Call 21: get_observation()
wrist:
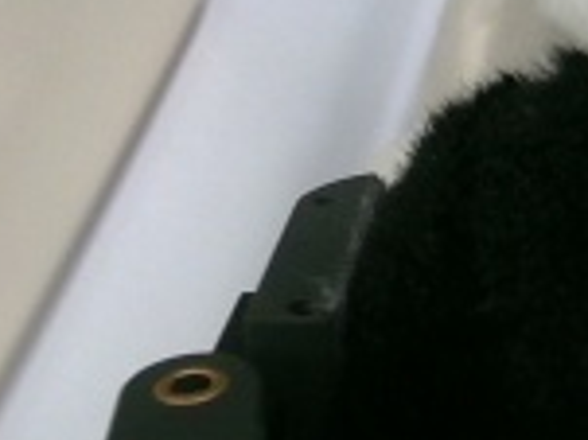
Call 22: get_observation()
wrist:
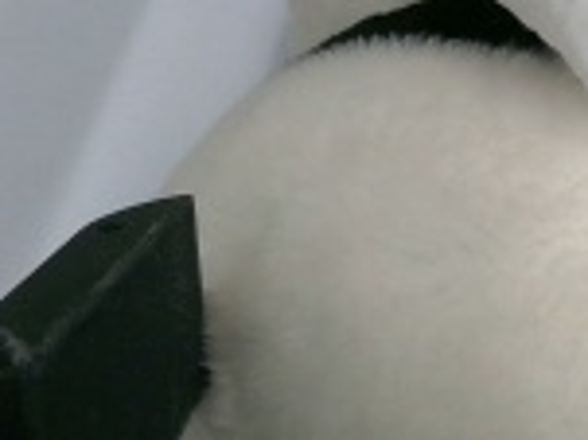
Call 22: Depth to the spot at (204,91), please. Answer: 0.264 meters
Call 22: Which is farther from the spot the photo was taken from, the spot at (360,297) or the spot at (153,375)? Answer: the spot at (360,297)
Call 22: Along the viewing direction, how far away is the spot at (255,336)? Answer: 0.116 meters
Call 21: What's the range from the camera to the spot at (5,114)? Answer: 0.249 meters
